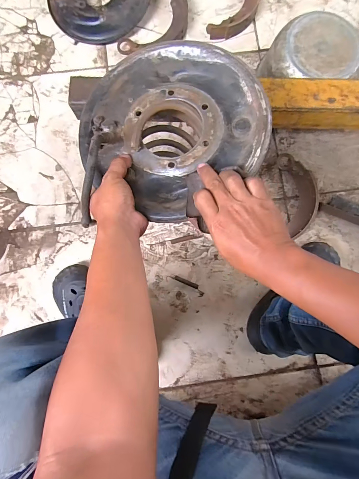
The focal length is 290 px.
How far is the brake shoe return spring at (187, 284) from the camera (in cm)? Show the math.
Edge pixels: (169, 275), (202, 296)
True size ≈ 9.2 cm
Apparent size = √((202 − 169)² + (296 − 275)²) = 39 px
Distance = focal length × true size / apparent size = 290 × 9.2 / 39 = 68.4 cm
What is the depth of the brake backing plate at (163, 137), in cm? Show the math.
Edge pixels: (78, 133), (271, 133)
True size ≈ 27.1 cm
Apparent size = 271 − 78 = 193 px
Distance = focal length × true size / apparent size = 290 × 27.1 / 193 = 40.7 cm
